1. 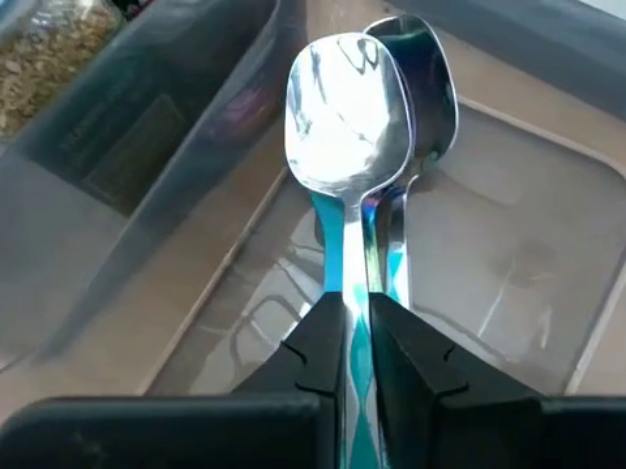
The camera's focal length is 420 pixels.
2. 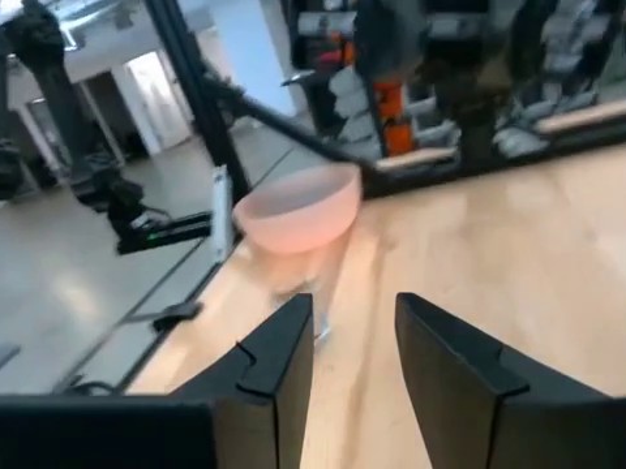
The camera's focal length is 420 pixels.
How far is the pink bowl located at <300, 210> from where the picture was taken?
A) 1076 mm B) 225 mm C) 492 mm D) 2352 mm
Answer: C)
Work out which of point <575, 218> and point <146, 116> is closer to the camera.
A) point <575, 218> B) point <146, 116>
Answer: A)
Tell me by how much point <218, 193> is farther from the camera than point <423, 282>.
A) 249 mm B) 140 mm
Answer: A)
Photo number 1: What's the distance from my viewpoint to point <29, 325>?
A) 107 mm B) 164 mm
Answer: B)
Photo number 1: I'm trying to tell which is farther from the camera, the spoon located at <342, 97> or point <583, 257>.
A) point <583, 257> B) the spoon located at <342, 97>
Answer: A)
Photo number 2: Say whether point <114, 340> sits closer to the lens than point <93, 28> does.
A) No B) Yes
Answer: B)
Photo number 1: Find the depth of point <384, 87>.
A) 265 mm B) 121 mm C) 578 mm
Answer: B)
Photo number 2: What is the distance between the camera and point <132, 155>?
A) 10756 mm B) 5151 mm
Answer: B)
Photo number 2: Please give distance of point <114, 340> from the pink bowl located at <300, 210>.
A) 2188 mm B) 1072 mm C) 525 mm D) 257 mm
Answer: A)
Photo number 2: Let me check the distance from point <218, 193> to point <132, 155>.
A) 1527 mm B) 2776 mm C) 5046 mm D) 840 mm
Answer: C)
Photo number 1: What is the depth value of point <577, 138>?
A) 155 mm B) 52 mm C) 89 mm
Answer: A)
